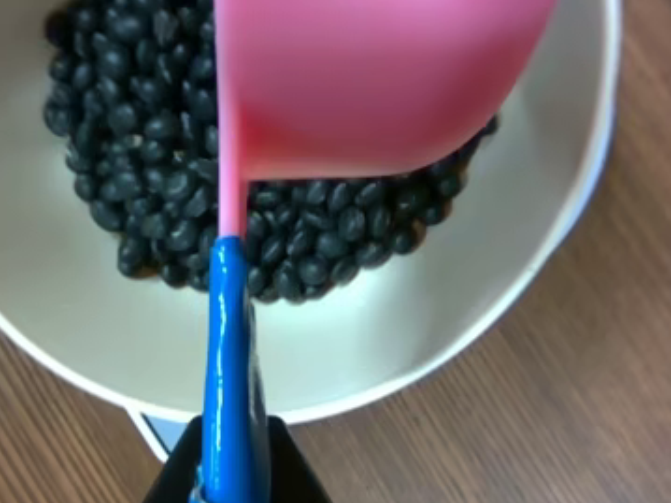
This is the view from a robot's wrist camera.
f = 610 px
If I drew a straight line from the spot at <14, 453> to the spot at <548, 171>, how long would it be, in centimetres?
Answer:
Around 27.0 cm.
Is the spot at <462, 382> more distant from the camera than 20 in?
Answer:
No.
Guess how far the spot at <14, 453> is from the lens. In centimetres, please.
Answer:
Around 27.7 cm.
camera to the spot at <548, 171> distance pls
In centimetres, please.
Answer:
Around 14.0 cm.
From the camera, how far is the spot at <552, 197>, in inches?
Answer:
Around 5.3 in.
